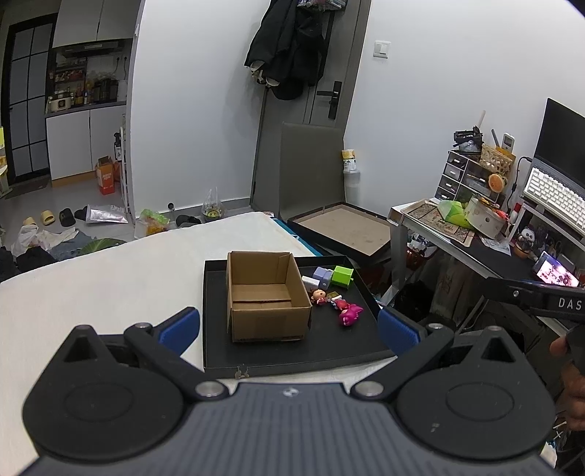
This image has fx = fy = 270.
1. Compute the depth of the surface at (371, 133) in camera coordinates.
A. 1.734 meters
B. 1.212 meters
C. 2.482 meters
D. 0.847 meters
B. 1.212 meters
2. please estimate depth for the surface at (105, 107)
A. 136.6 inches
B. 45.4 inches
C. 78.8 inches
C. 78.8 inches
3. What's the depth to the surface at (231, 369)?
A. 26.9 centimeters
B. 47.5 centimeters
B. 47.5 centimeters
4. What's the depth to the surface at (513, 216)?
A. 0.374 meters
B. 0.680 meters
B. 0.680 meters
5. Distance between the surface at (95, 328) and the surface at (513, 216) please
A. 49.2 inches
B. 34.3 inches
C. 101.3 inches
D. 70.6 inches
A. 49.2 inches
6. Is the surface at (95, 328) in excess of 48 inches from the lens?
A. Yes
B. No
B. No
